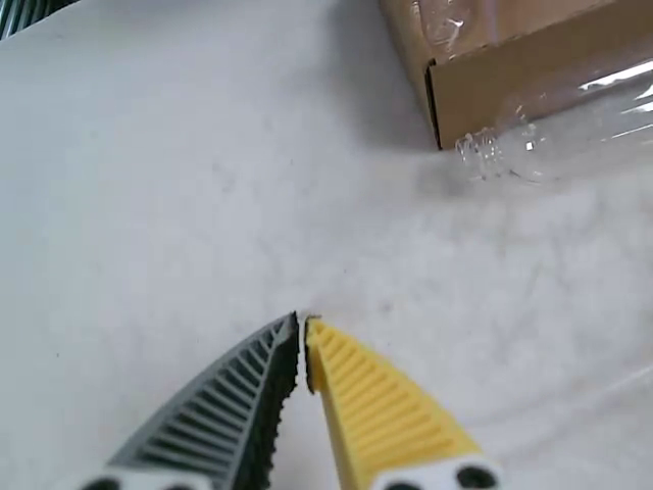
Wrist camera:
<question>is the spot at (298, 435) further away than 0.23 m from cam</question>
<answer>no</answer>
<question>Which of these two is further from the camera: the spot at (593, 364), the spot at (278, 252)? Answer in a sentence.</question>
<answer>My answer is the spot at (278, 252).</answer>
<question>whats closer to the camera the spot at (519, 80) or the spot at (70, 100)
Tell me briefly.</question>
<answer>Closer: the spot at (519, 80)</answer>
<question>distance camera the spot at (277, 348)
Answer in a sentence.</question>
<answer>The camera is 0.117 m from the spot at (277, 348).</answer>
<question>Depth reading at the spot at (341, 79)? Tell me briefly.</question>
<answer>0.231 m.</answer>
